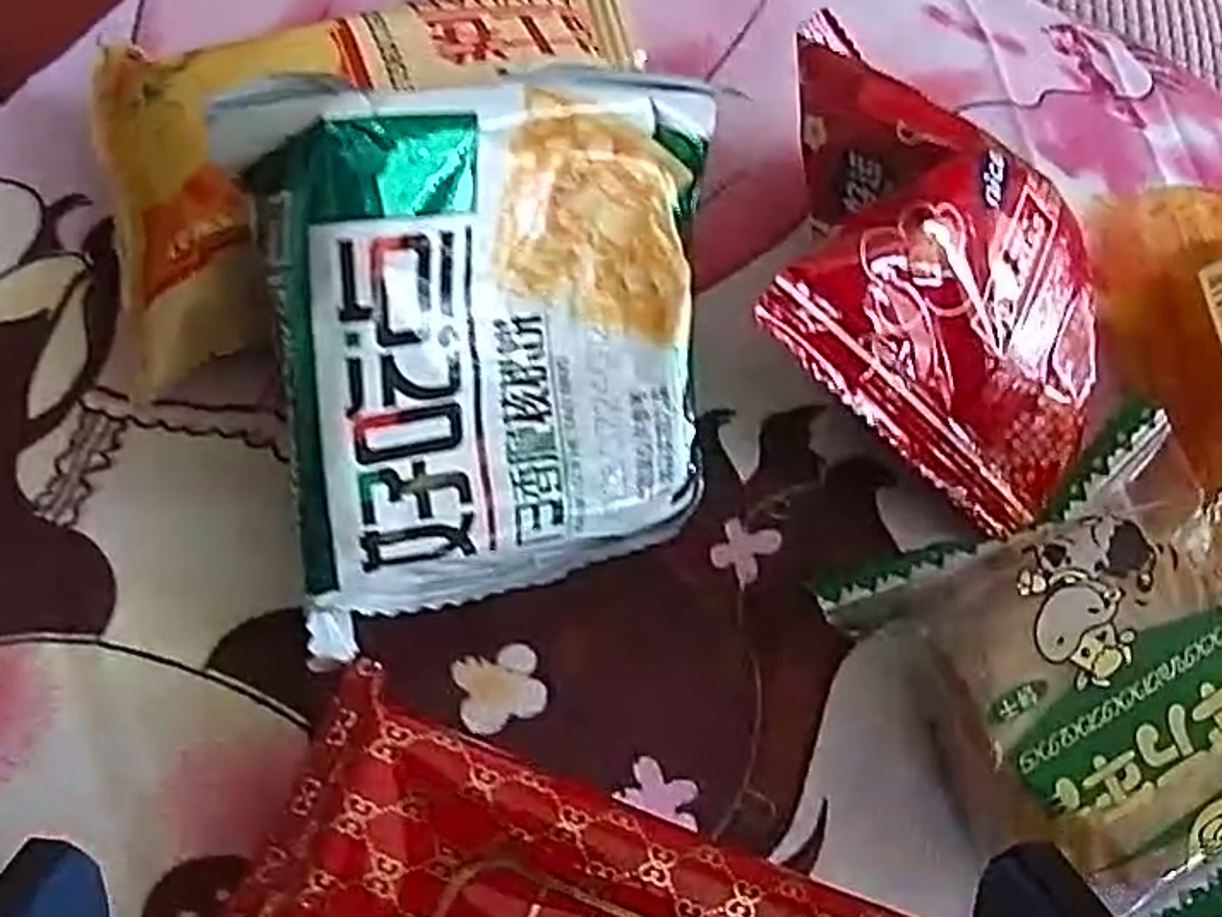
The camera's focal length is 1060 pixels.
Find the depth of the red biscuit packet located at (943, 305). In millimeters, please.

142 mm

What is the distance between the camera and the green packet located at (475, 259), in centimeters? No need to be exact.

12 cm

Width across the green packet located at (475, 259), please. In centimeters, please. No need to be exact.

5 cm

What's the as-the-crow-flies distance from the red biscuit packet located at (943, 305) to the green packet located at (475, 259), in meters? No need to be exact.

0.07 m

